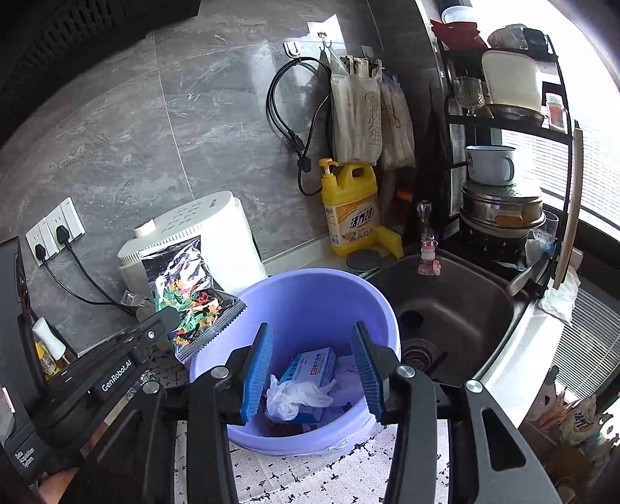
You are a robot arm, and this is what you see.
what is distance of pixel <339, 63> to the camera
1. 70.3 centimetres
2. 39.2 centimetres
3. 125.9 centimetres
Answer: 2
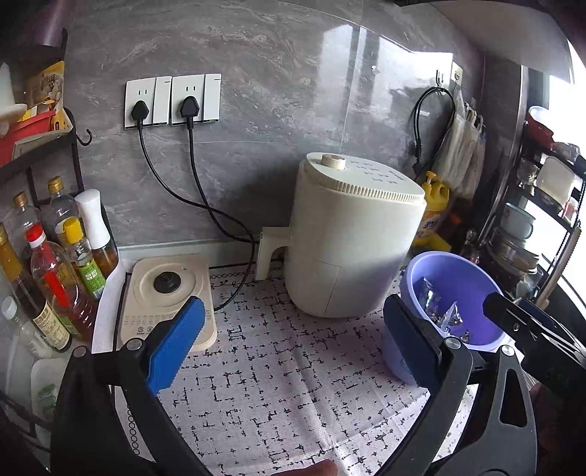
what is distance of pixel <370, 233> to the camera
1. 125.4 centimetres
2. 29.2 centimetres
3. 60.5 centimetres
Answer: 2
